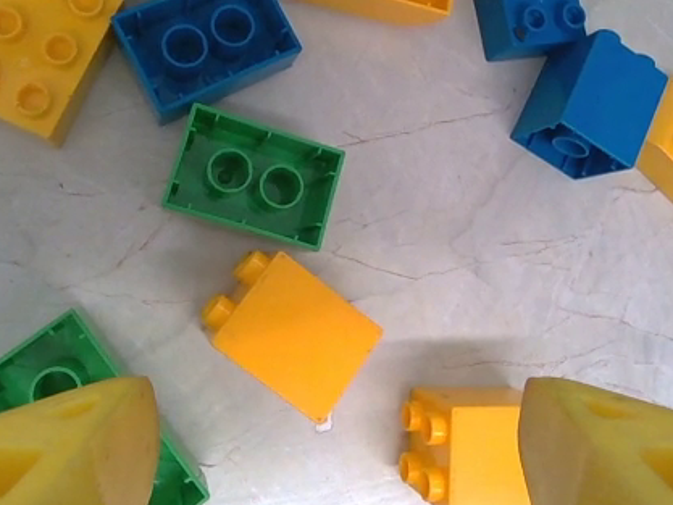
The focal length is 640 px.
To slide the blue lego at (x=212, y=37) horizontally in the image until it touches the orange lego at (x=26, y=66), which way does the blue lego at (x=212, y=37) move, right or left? Left
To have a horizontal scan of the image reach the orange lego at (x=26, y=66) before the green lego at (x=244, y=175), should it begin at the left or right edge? Left
